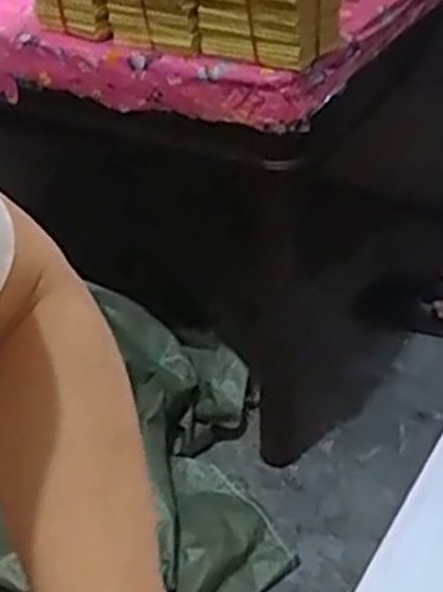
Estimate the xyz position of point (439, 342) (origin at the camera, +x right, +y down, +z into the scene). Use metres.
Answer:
(0.508, 0.106, 2.007)

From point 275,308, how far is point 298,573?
0.800 metres

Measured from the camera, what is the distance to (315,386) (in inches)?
85.51

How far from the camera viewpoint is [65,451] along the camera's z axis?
1.033 feet

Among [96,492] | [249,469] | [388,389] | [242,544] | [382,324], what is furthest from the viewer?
[382,324]

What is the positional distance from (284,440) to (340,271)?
1.581ft

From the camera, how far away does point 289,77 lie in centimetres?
117.0

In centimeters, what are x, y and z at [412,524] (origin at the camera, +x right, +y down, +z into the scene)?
(10.1, 12.1, 46.3)

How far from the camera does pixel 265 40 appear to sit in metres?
1.158

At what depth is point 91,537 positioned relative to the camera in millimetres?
307

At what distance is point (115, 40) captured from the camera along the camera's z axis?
1.301 meters

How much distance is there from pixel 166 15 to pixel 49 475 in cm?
102.1

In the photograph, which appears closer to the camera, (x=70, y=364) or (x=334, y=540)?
(x=70, y=364)

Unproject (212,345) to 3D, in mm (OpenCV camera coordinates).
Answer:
(-20, 102, 1748)

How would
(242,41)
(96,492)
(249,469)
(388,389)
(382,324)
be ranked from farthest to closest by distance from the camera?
(382,324) > (388,389) > (249,469) > (242,41) > (96,492)

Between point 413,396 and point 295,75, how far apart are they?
3.030ft

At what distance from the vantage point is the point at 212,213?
2034 mm

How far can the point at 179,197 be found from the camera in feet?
6.699

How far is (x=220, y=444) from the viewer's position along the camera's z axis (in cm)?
173.4

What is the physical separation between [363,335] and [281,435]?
0.353 meters

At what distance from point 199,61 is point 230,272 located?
945mm

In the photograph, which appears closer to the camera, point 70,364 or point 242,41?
point 70,364
